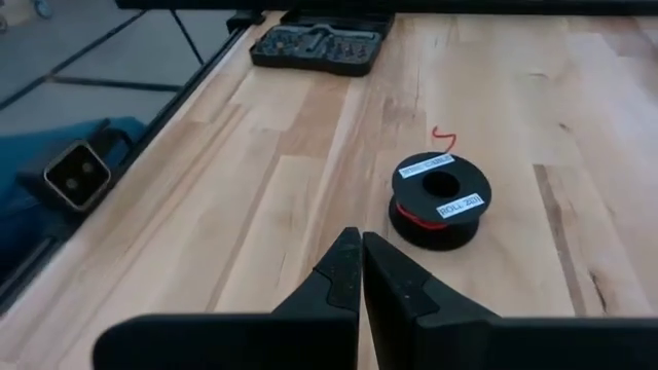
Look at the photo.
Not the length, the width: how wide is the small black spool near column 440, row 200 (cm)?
6.2 cm
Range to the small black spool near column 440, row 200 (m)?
0.220 m
